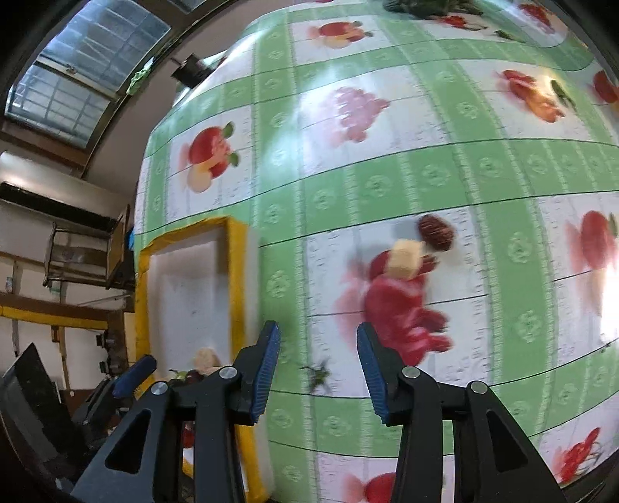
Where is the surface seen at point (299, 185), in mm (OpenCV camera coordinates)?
(-15, -76, 217)

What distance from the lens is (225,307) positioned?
0.22 metres

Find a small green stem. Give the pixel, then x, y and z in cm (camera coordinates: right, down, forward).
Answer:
(318, 375), at (0.3, 8.9, 17.9)

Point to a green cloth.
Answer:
(139,79)

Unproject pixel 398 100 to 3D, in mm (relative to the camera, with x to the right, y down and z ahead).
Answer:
(83, -167, 187)

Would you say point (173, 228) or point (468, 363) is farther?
point (173, 228)

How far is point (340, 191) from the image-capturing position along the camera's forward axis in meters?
0.20

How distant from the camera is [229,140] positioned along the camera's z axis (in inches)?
9.91

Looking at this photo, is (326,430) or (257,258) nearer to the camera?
(326,430)

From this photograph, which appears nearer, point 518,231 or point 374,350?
point 374,350

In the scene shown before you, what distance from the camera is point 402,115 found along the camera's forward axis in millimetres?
183

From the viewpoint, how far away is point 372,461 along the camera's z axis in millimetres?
144

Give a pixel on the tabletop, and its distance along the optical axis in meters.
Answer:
(387,185), 0.180 meters

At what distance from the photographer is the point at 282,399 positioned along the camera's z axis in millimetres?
188

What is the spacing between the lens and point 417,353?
15.1 cm

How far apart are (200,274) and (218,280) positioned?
0.100ft

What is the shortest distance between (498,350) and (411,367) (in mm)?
108

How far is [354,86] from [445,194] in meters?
0.17

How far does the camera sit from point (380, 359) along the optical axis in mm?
85

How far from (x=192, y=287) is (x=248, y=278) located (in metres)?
0.10
